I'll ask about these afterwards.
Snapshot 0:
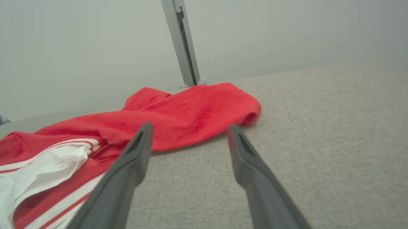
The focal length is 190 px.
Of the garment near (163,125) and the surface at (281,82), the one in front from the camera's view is the garment near (163,125).
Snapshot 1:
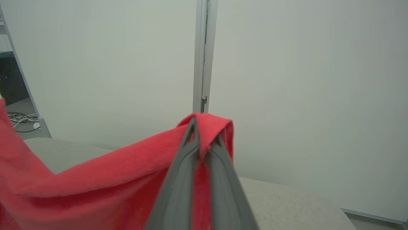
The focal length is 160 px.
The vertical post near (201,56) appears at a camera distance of 57.7 cm.
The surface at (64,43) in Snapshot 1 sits 65.7 cm from the camera.
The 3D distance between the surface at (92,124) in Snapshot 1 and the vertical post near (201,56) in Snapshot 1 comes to 67.7 cm.
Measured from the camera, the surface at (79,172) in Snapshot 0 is 18.3 cm away.
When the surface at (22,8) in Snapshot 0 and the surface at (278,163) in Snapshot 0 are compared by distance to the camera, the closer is the surface at (278,163) in Snapshot 0.
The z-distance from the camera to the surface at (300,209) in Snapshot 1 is 36.9 cm.
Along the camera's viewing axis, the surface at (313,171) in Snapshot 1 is 66.7 cm out.
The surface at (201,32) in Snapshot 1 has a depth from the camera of 54.0 cm.
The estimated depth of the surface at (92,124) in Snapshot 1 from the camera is 81.7 cm.
